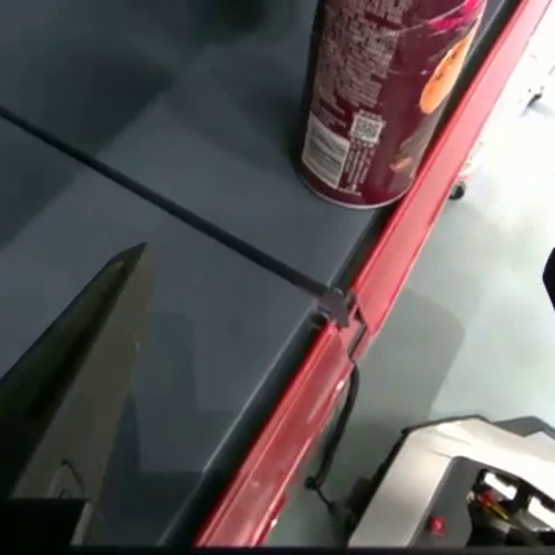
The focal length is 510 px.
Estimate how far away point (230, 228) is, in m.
0.25
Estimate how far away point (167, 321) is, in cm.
22.6
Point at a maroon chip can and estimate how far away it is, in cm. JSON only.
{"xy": [389, 53], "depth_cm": 18.0}
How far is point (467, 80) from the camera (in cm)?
31.8
